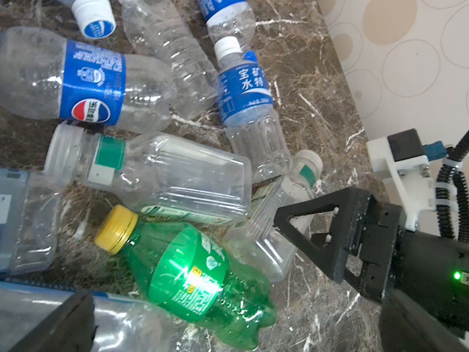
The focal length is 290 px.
If I crop the image to keep only what lies right of the gripper, will the yellow cap at x=115, y=231 still be in the crop?
no
Is 'go left' good advice for getting the gripper to the yellow cap at x=115, y=231, judging by the camera view?
yes
